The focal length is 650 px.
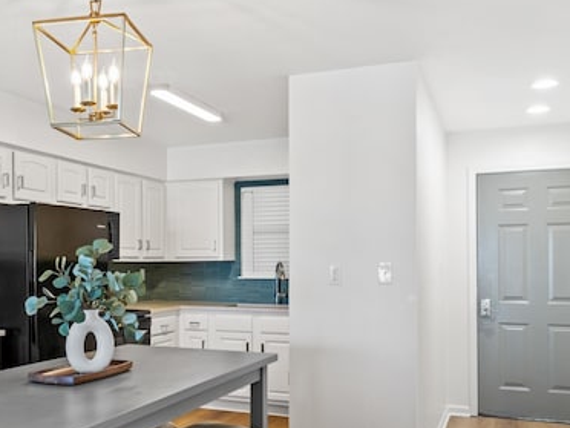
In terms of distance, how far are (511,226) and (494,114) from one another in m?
1.01

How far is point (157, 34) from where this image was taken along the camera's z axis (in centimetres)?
319

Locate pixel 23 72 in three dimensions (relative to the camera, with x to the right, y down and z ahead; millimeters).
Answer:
(-1508, -815, 3699)

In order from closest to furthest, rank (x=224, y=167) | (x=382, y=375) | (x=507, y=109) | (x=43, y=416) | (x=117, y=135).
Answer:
1. (x=43, y=416)
2. (x=117, y=135)
3. (x=382, y=375)
4. (x=507, y=109)
5. (x=224, y=167)

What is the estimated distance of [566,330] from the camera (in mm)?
5300

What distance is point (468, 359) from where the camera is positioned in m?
5.47

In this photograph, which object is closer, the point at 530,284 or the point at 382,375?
the point at 382,375

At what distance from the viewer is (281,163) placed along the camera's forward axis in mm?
5747

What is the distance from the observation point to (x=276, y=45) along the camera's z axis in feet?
11.1

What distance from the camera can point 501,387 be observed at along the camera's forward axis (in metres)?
5.42

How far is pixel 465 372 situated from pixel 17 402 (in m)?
4.39

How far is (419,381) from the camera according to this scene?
361cm

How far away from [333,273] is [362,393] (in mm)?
680

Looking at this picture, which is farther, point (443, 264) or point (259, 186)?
point (259, 186)

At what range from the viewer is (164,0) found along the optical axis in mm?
2779

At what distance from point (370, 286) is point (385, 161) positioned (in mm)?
684

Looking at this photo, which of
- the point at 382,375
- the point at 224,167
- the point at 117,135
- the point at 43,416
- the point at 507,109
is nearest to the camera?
the point at 43,416

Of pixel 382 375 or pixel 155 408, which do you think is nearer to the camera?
pixel 155 408

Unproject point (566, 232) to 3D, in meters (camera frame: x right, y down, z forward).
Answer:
(2.18, 0.15, 5.36)

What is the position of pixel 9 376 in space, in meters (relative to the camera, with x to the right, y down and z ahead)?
(-0.97, 0.57, 2.18)

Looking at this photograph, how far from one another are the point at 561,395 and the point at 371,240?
8.70 ft

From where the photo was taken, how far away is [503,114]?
5.01 meters

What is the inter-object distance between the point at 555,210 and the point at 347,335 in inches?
101
